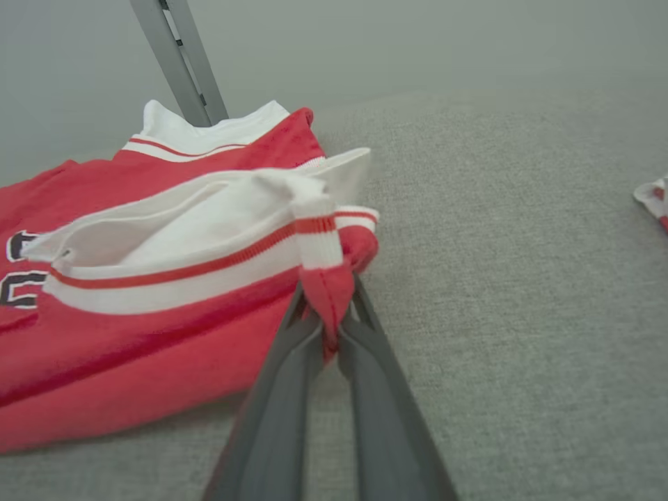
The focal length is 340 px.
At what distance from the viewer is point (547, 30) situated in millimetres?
539

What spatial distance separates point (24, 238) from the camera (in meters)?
0.197

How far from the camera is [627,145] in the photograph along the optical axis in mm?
204

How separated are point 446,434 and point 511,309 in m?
0.055

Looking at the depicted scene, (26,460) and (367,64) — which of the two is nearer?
(26,460)

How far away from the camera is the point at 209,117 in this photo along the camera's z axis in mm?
605

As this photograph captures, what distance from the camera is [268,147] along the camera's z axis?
217mm

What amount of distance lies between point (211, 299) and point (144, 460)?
0.061 m

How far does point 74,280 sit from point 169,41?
0.530 metres

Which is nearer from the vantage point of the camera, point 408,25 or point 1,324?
point 1,324

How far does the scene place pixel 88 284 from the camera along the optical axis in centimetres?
13.0

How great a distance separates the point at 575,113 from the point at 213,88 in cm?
52.8

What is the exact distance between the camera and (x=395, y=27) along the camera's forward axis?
52.4 cm

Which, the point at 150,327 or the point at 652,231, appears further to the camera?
the point at 652,231

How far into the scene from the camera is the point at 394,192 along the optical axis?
195mm

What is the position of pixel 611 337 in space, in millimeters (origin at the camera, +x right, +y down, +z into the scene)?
(99, 31, 125)

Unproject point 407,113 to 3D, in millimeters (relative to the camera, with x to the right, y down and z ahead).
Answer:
(57, -108, 272)

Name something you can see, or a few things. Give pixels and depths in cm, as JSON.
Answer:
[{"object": "grey frame post", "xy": [179, 62], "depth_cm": 53.6}, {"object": "jersey", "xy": [81, 335], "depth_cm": 12.6}]
